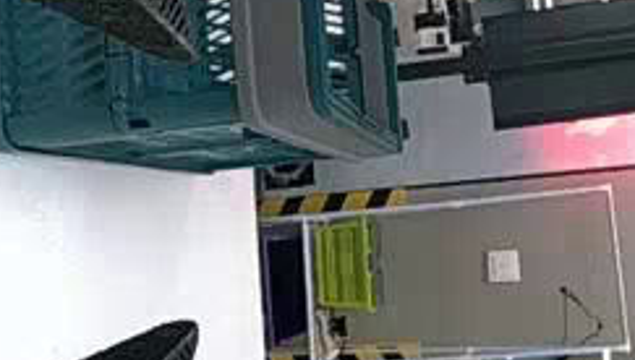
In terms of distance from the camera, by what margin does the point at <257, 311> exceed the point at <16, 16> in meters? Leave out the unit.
0.35
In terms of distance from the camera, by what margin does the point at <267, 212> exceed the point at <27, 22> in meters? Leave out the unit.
1.98
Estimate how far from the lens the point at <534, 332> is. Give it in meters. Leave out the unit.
2.14
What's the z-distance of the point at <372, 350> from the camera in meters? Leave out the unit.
2.18
